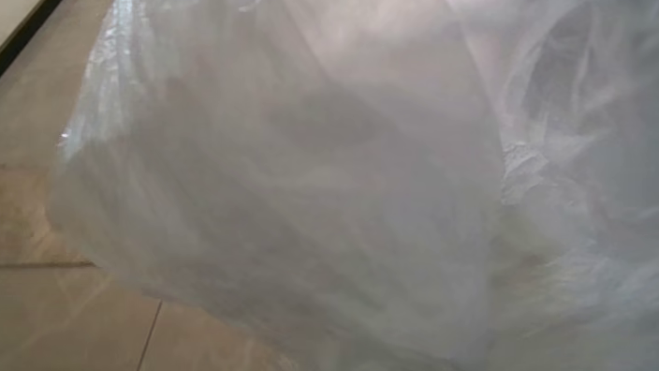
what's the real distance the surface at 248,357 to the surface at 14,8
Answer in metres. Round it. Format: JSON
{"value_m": 1.2}
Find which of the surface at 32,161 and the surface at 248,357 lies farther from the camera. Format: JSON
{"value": "surface at 32,161"}
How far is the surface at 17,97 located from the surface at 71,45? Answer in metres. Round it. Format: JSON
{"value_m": 0.2}
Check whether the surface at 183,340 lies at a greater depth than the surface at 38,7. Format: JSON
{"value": false}
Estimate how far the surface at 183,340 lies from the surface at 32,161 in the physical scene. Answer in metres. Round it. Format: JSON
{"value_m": 0.6}
